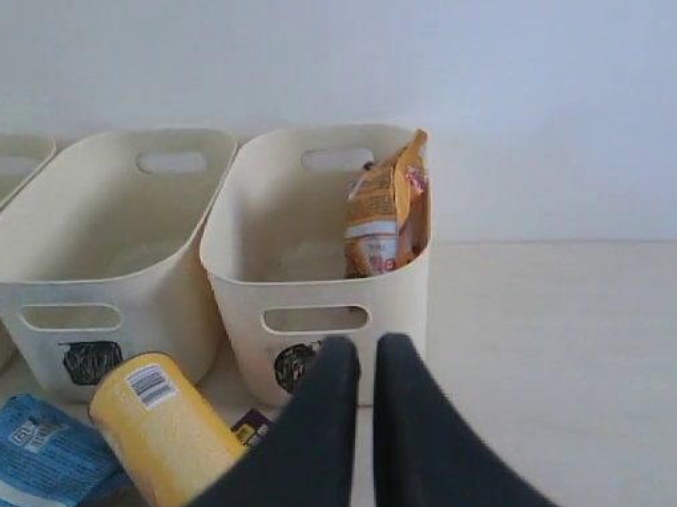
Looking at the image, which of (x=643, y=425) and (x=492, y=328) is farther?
(x=492, y=328)

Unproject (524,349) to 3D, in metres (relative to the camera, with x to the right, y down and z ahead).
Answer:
(0.165, 0.085, 0.582)

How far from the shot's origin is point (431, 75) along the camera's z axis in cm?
59.5

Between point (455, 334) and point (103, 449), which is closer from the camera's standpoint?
point (103, 449)

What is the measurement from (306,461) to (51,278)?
61.2 centimetres

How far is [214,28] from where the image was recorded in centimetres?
59.8

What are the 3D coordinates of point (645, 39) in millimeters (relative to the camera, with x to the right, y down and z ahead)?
(265, -184, 545)

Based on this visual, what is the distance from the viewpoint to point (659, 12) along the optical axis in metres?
0.530

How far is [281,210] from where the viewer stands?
2.282ft

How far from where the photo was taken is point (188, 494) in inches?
16.30

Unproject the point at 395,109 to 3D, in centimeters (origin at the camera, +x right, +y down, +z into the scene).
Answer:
(5.5, -13.9, 62.4)

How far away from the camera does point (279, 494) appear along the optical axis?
0.071 metres

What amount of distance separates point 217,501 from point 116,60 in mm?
635

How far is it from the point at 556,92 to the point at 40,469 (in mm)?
516

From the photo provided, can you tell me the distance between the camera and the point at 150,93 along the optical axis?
2.141 feet

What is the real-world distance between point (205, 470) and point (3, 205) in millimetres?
325

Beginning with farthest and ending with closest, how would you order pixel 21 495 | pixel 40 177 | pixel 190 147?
pixel 190 147 → pixel 40 177 → pixel 21 495

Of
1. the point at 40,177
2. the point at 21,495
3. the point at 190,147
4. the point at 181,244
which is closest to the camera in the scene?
the point at 21,495

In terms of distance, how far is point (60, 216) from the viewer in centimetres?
65.4

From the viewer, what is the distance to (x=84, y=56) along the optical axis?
63.7 cm

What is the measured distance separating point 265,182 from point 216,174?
2.50 inches

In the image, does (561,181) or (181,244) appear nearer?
(561,181)

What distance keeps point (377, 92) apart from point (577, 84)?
0.606 feet
